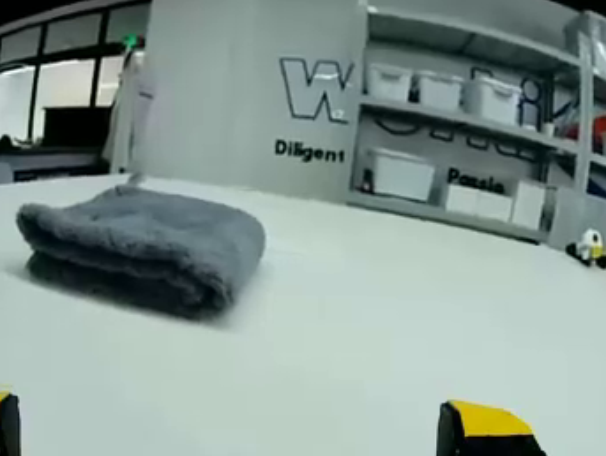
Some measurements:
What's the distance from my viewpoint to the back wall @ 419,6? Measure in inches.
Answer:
96.0 in
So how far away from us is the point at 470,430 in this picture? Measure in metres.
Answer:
0.082 m
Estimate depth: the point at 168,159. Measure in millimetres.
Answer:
2722 mm
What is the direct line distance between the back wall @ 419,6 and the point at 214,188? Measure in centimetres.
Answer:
244.5 cm
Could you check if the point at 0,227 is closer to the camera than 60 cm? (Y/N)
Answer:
Y
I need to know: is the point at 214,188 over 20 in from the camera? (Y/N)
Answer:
Y
